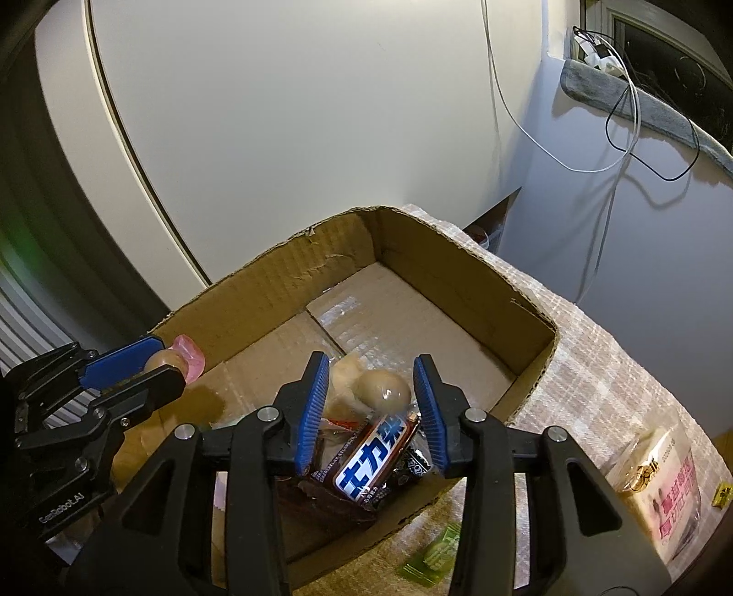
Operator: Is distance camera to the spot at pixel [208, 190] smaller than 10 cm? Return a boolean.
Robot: False
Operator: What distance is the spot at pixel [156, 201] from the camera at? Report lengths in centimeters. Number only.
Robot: 14.7
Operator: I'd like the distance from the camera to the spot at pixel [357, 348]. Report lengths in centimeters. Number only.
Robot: 19.4
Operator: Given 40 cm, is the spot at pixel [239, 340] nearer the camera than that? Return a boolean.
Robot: True
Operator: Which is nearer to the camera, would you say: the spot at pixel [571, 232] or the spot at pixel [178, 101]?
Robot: spot at pixel [178, 101]
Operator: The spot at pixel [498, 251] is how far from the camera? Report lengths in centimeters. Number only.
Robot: 71.8
